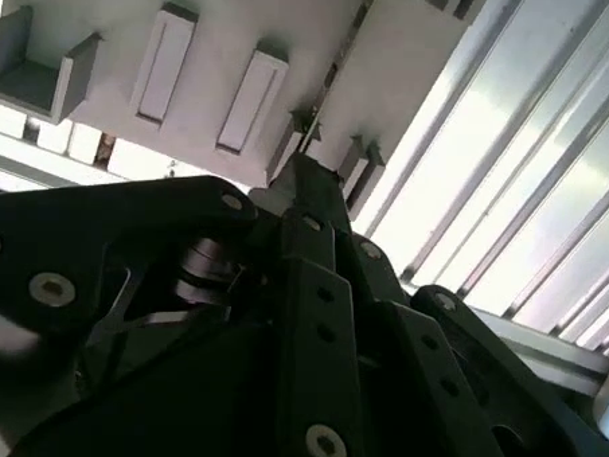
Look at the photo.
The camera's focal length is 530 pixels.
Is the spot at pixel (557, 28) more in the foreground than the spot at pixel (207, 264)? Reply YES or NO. NO.
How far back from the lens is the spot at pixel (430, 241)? About 0.34 m.
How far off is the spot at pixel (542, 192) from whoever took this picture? About 0.32 m from the camera.
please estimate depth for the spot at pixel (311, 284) Depth: 0.10 m.
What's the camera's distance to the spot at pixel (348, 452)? It's about 0.07 m away.
